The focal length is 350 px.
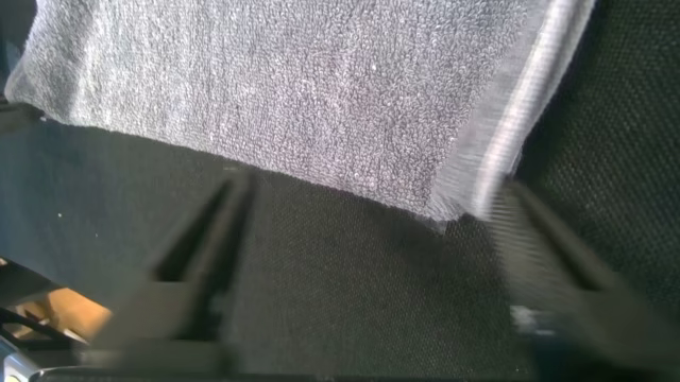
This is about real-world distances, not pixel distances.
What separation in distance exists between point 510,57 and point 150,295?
126 mm

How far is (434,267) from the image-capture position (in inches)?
6.04

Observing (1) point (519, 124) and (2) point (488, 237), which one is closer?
(1) point (519, 124)

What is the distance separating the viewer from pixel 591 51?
10.8cm

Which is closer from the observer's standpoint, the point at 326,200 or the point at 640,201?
the point at 640,201

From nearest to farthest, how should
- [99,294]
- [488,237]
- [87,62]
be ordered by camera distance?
1. [488,237]
2. [87,62]
3. [99,294]

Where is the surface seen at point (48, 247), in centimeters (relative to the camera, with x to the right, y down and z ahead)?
(-28.7, 5.3, 33.8)

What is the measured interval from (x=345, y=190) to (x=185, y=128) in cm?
10.0

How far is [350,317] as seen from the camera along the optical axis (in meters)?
0.183

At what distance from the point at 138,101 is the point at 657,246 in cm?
25.2

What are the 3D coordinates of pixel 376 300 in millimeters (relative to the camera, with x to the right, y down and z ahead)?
(20, 53, 173)

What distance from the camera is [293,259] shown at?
19.1 centimetres

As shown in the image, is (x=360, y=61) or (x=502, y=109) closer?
(x=502, y=109)

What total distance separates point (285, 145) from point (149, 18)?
0.108 m

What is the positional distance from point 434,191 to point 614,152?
59 mm

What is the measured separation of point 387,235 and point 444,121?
0.058m

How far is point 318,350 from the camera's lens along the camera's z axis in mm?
201

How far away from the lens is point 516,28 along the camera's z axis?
4.39 inches

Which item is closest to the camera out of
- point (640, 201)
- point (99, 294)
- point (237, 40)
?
point (640, 201)

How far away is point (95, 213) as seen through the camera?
0.279 m

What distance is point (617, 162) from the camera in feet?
0.368

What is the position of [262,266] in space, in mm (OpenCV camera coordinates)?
(-44, 43, 204)

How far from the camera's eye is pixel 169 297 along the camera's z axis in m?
0.075
